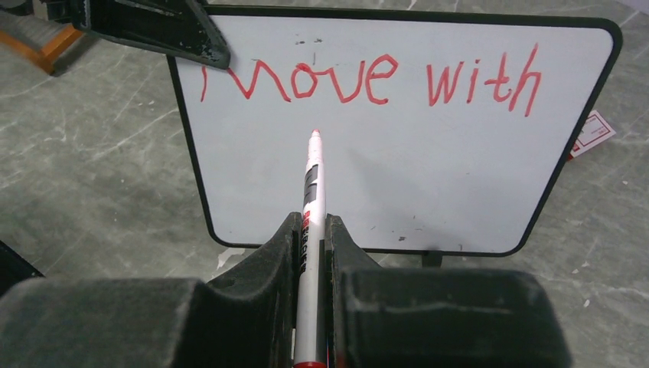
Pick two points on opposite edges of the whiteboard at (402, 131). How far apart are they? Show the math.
Physical size: about 30.1 cm
Opposite edges: (183, 123), (575, 138)
Size in the image = sqrt((575 - 183)^2 + (138 - 123)^2) = 392 px
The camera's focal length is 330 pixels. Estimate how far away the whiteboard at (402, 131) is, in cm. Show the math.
Distance from the camera = focal length * physical size / size in the image = 330 * 30.1 / 392 = 25.3 cm
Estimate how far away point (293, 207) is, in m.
0.30
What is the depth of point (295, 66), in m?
0.23
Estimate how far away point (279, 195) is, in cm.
29.3
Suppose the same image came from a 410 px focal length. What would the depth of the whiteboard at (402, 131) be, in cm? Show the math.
Distance from the camera = focal length * physical size / size in the image = 410 * 30.1 / 392 = 31.5 cm
